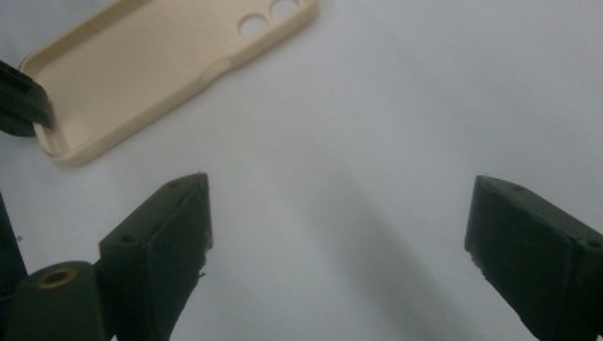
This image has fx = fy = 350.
farthest of the spot at (391,259) and the case at (166,49):
case at (166,49)
the spot at (549,148) distance from viewpoint (cm):
15.5
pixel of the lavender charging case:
no lavender charging case in this image
depth reading for the spot at (79,224) (cm):
18.0
